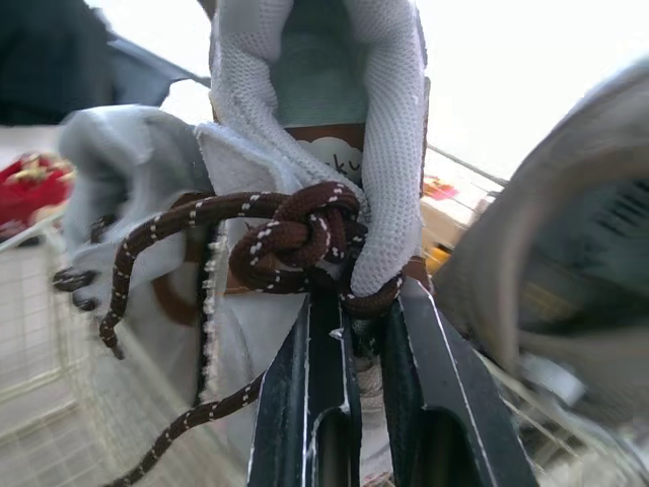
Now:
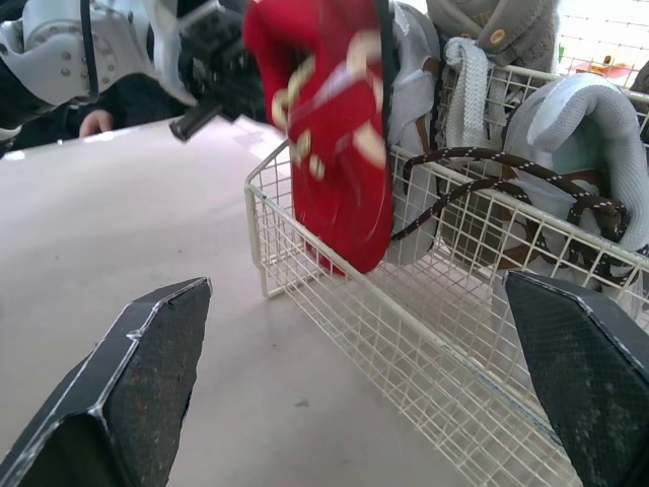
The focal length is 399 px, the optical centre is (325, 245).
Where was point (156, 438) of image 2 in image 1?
on the gripper
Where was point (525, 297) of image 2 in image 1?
on the gripper
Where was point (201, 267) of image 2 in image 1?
out of view
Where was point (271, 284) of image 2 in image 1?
out of view
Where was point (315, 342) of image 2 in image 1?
out of view
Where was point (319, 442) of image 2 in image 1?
out of view
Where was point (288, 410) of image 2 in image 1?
out of view
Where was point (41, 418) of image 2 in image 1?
on the gripper
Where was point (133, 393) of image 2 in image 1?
on the gripper
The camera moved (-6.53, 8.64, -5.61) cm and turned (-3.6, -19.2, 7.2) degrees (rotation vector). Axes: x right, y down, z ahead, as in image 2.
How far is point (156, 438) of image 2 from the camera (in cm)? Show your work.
Match in image 1: it moves with the camera, so can't triangulate
Depth by eye: about 6.9 cm
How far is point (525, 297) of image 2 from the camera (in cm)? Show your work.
Match in image 1: it moves with the camera, so can't triangulate
Depth by eye: about 9.2 cm
